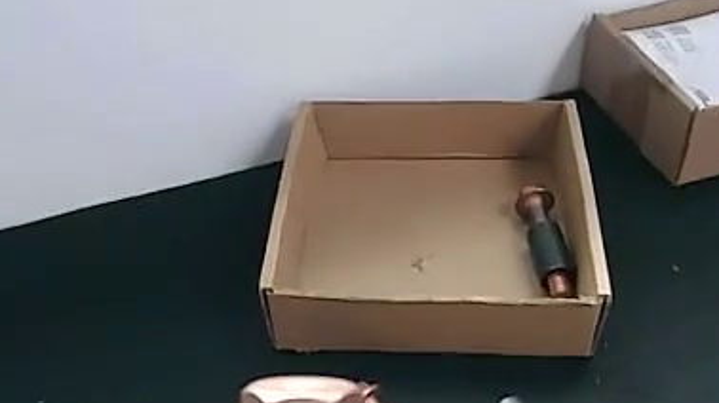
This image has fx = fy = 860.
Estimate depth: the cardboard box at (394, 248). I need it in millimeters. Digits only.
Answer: 457
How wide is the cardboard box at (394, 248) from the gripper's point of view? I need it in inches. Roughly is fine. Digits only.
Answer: 6
